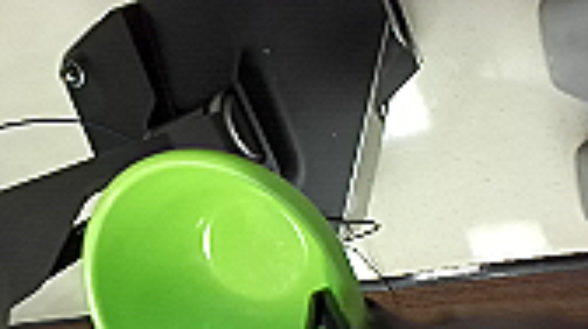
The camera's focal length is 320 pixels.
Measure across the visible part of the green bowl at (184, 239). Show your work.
Actual size ≈ 12.2 cm
Edges: (85, 239), (337, 239)
Size in pixels = 337 - 85 = 252 px
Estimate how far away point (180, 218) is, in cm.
17.2
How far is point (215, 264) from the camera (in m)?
0.18
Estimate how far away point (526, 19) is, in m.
0.61
